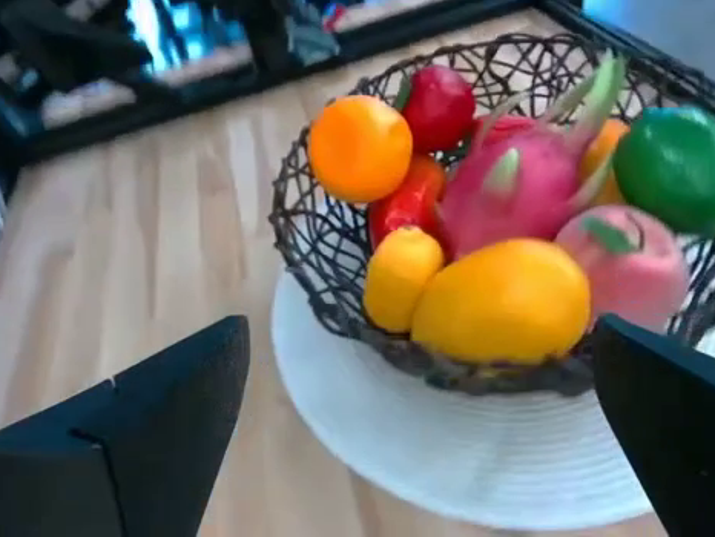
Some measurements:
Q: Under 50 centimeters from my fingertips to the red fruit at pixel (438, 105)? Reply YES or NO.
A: YES
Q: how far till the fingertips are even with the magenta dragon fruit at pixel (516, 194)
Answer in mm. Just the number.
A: 199
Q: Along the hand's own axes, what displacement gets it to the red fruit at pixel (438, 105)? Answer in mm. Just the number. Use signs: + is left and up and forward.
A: [-27, 35, 283]
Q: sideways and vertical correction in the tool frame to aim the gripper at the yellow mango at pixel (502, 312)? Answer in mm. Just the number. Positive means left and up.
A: [-48, -56]
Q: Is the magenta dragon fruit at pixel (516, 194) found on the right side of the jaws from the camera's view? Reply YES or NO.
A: YES
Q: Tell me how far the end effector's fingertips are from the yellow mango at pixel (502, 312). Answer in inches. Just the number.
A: 6.0
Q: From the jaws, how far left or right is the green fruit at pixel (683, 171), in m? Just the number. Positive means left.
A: -0.155
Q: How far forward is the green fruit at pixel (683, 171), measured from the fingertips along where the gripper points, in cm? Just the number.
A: 18.2
